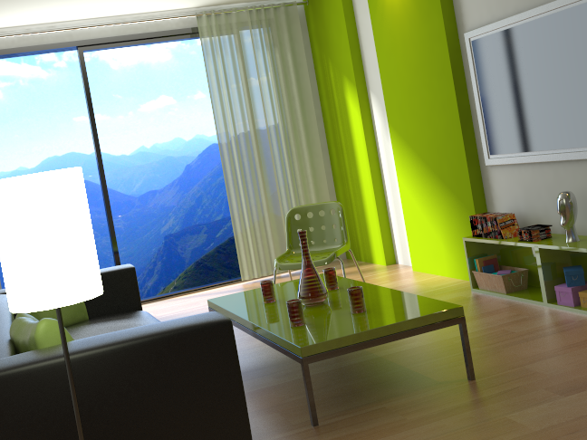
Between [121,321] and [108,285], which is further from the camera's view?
[108,285]

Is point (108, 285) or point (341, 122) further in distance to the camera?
point (341, 122)

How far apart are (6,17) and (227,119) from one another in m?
2.18

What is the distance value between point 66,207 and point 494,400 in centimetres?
203

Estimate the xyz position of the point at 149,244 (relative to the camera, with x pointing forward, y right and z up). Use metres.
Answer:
(13.61, -2.43, -0.42)

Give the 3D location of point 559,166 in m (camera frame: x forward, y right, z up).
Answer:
(4.94, 1.63, 0.33)

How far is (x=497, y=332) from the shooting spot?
176 inches

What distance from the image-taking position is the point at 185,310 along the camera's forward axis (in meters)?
6.74

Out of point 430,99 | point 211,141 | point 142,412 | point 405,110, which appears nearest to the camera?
point 142,412

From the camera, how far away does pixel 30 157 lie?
42.4 ft

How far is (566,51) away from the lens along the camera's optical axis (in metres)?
4.62

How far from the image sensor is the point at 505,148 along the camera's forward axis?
17.6 feet

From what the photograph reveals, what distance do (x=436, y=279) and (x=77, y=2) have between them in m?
3.59

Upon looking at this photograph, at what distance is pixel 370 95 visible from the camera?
7154 millimetres

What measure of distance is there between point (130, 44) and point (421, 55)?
9.40ft

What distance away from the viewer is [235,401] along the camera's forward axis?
9.60 ft

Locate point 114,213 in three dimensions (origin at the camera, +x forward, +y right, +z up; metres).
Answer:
(13.43, -3.00, 0.12)

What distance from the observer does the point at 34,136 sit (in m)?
13.0

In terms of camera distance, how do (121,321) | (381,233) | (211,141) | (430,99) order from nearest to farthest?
(121,321) < (430,99) < (381,233) < (211,141)

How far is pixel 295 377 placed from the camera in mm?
4281

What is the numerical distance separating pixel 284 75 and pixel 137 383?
5.31 meters

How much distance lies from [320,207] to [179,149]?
8037 mm

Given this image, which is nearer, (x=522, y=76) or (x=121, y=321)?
(x=121, y=321)
